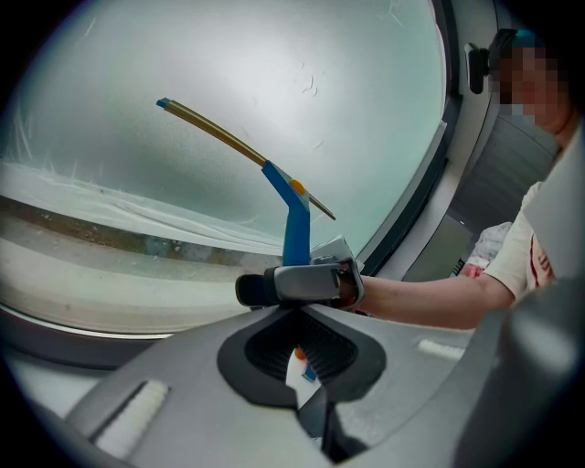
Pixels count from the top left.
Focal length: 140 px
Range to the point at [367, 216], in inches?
approximately 20.2 inches
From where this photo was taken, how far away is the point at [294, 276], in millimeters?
approximately 84 millimeters
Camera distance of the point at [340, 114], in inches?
approximately 7.0 inches
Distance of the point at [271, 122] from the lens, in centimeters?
approximately 14.0 centimeters
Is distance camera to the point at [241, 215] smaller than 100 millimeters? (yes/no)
no
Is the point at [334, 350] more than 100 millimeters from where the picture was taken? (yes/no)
no
